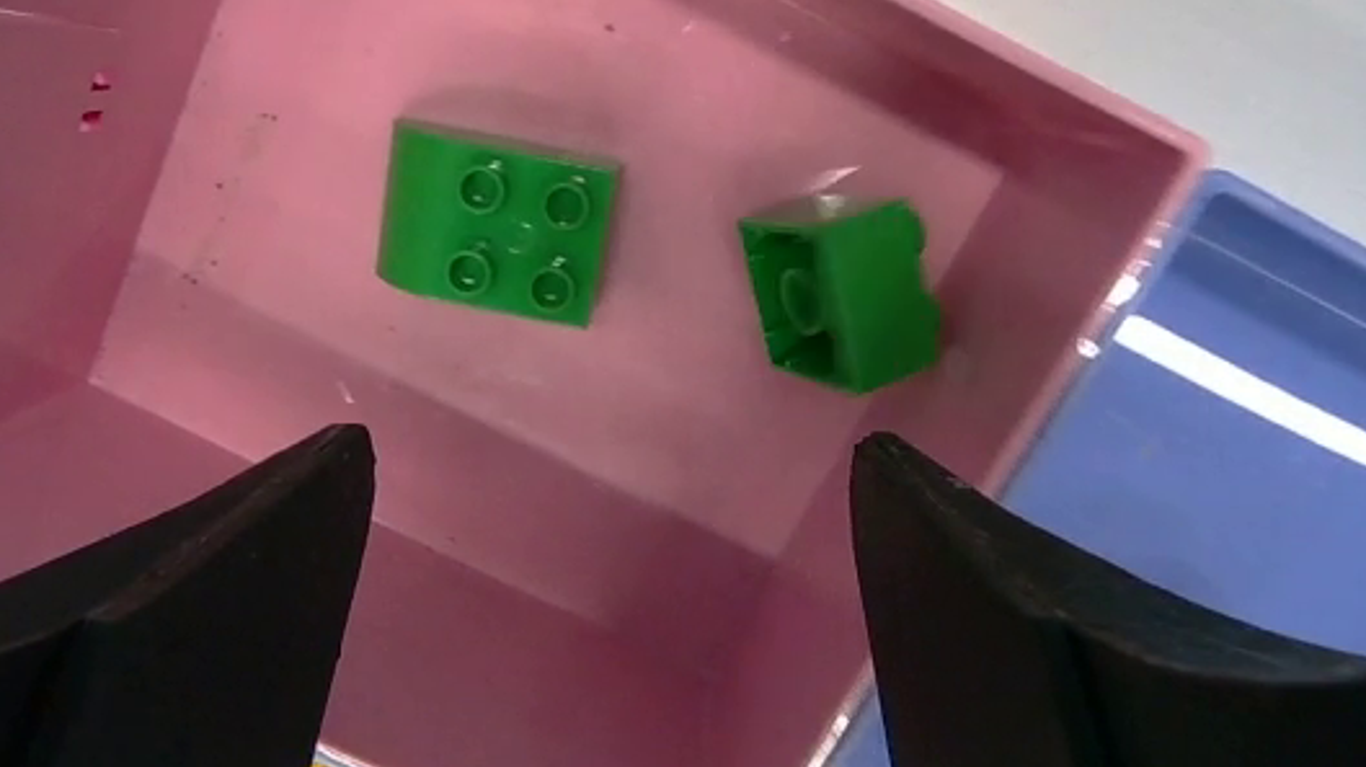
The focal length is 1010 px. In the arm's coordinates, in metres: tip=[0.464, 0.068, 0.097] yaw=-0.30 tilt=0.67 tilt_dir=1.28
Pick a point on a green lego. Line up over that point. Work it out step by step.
Green lego: at (491, 223)
Where the gripper would land: (617, 347)
Offset right in the image: about -0.023 m
Offset up in the image: about 0.028 m
Image right, in the arm's axes = (cos(yaw), sin(yaw)) = (cos(-0.30), sin(-0.30)) = (0.955, -0.296)
Image up, in the arm's axes = (-sin(yaw), cos(yaw)) = (0.296, 0.955)
Move = offset right * image right + offset up * image up = -0.023 * (0.955, -0.296) + 0.028 * (0.296, 0.955) = (-0.014, 0.034) m
Goal = tip + move = (0.464, 0.068) + (-0.014, 0.034) = (0.450, 0.102) m
Length of the move = sqrt((-0.014)^2 + 0.034^2) = 0.037 m
Lined up before the move (within 0.02 m)? 0.037 >= 0.02, so no
